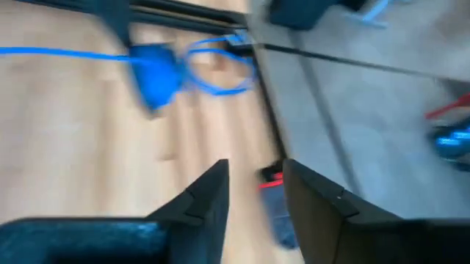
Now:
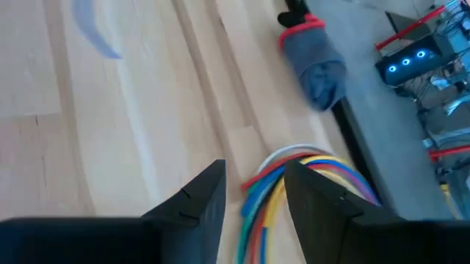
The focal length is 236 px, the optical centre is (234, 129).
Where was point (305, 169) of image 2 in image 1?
on the gripper
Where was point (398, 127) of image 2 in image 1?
[459, 209]
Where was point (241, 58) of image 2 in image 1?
hidden
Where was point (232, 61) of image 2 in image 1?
hidden
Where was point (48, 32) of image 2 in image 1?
[96, 208]
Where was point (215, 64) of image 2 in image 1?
hidden
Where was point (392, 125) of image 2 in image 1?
[450, 206]
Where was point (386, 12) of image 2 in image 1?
[440, 78]
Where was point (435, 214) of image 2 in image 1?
out of view
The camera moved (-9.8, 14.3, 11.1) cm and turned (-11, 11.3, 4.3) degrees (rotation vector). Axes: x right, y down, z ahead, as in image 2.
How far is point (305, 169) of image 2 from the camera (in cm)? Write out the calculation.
Same point in image 1: it moves with the camera, so can't triangulate
Depth ≈ 8.9 cm
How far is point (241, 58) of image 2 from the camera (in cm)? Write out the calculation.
Same point in image 1: hidden, so can't triangulate
Depth ≈ 28.4 cm
